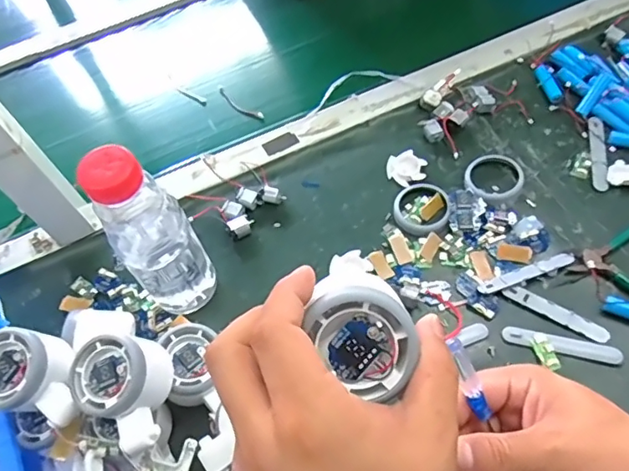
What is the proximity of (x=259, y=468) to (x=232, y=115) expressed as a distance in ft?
1.631

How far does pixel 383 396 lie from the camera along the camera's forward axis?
0.832ft

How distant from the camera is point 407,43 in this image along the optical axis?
890 mm

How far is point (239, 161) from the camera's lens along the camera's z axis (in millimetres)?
604

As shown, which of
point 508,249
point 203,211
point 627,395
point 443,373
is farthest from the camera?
point 203,211

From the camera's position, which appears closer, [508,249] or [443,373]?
[443,373]

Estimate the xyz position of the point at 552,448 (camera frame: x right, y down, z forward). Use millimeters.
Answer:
(120, 107, 269)

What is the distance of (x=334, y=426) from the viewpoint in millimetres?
207

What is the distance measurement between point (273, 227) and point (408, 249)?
143 mm

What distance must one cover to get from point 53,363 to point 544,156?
505mm

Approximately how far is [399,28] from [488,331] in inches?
22.73

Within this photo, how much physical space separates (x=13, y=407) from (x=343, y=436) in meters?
0.291

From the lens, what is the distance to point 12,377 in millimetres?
388

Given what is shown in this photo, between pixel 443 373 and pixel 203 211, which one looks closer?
pixel 443 373

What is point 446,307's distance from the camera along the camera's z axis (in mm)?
492

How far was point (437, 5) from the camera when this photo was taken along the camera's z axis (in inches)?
33.61

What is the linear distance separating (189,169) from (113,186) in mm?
238

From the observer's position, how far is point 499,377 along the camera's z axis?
319mm

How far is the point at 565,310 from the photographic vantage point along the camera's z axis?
47.6 cm

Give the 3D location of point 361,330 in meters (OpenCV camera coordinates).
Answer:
(0.023, 0.045, 0.255)

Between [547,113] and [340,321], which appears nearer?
[340,321]

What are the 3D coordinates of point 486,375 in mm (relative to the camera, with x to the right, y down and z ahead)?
(104, 84, 322)

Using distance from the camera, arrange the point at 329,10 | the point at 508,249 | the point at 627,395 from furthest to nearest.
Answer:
the point at 329,10 > the point at 508,249 > the point at 627,395
